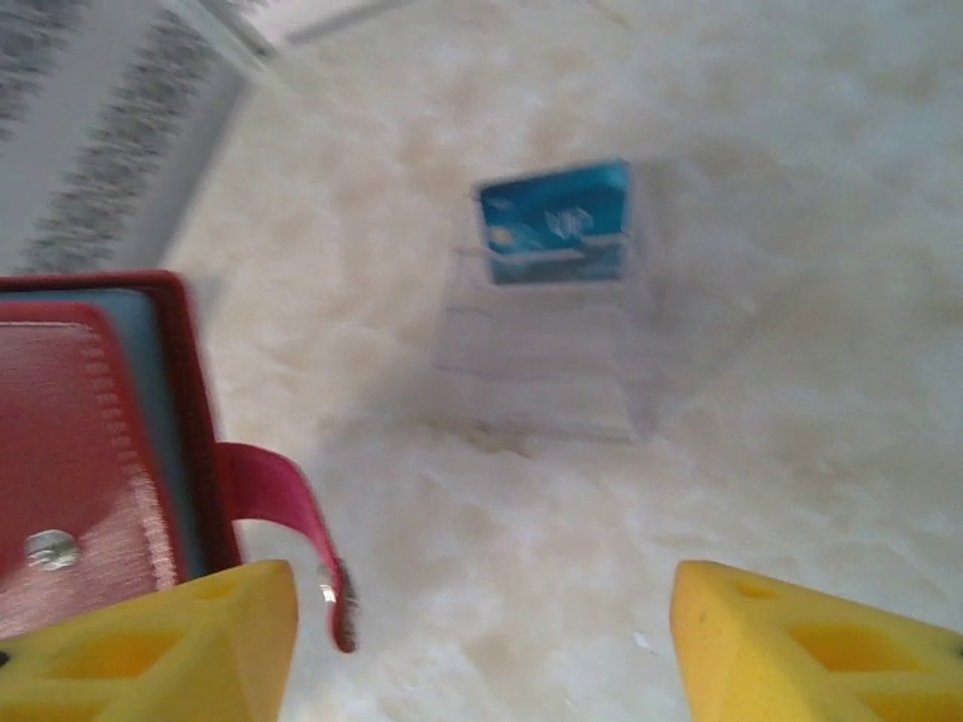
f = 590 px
Required end-effector translation to the red card holder at 85,503?
[A] left 8 centimeters; up 0 centimeters; forward 2 centimeters
[B] right 8 centimeters; up 0 centimeters; forward 2 centimeters
-> [A]
Work out how far left or right the wallet is from the claw.
[A] right 7 centimeters
[B] left 7 centimeters
-> [B]
From the tips of the fingers, how far forward along the approach axis is the wallet?
[A] 4 centimeters
[B] 1 centimeter
[C] 2 centimeters
-> [C]
